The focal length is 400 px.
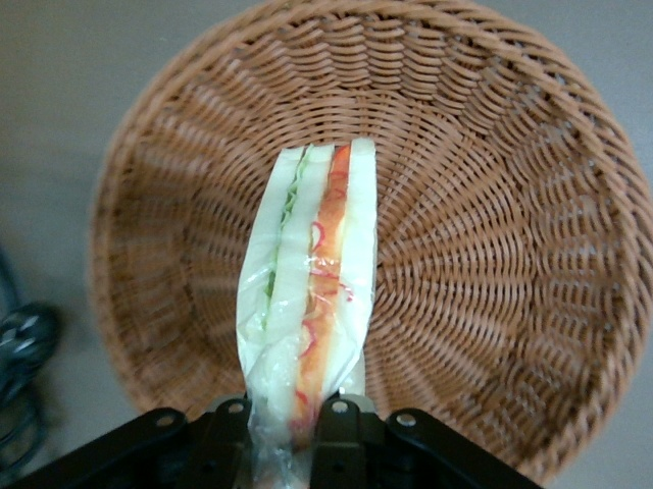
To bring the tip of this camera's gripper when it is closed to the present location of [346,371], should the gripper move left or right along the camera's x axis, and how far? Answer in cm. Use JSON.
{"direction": "right", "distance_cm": 1.8}

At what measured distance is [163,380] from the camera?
24.3 centimetres

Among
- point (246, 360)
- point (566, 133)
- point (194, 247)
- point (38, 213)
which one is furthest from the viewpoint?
point (38, 213)

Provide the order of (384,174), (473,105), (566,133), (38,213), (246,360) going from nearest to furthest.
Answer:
1. (246,360)
2. (566,133)
3. (473,105)
4. (384,174)
5. (38,213)

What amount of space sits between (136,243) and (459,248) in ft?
0.627

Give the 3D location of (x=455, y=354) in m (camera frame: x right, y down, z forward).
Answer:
(0.078, 0.064, 0.244)

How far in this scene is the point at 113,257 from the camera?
0.739 feet

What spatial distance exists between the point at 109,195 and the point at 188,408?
13.6 centimetres

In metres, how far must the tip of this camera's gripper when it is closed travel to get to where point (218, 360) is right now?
0.122

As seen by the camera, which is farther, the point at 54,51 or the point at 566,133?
the point at 54,51

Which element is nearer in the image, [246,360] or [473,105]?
[246,360]

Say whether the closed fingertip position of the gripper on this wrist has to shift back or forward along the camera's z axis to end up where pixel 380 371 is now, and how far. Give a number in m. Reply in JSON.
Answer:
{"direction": "forward", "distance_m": 0.091}

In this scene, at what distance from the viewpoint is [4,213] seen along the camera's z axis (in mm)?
284

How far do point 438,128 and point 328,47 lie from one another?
76 mm

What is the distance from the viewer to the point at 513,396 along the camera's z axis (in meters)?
0.230

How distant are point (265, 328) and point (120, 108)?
0.689 ft

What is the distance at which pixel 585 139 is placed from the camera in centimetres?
17.6

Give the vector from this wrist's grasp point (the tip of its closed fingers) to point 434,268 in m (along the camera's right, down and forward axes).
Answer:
(0.075, -0.041, 0.075)

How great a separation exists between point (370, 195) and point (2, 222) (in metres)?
0.282

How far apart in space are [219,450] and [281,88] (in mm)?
192

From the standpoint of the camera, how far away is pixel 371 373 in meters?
0.255

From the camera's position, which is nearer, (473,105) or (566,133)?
(566,133)

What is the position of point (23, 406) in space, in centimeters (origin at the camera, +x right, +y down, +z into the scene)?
(-23.6, 12.1, 30.4)

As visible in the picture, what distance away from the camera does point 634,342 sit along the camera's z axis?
18.7 centimetres

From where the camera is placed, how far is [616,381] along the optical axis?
0.628 ft

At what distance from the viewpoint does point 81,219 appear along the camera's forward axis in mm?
278

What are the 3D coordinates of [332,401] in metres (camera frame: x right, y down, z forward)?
(0.001, 0.047, 0.121)
